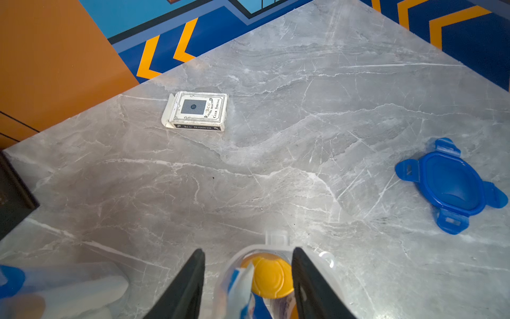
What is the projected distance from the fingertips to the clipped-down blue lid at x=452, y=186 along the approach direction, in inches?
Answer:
about 5.3 in
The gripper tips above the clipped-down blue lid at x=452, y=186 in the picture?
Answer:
no
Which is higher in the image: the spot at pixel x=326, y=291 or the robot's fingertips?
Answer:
the robot's fingertips
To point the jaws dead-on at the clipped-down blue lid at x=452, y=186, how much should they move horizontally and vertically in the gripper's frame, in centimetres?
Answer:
right by 27.5 cm and down by 5.5 cm
